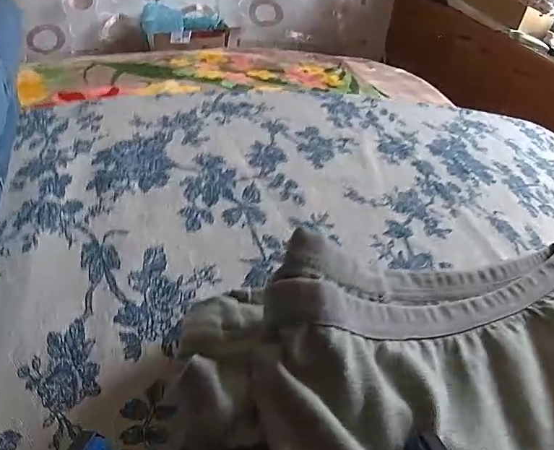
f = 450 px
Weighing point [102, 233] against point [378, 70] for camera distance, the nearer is point [102, 233].
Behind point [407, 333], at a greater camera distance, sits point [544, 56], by 125.6 cm.
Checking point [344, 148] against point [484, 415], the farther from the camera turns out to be point [344, 148].
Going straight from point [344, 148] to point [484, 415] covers 21.5 cm.
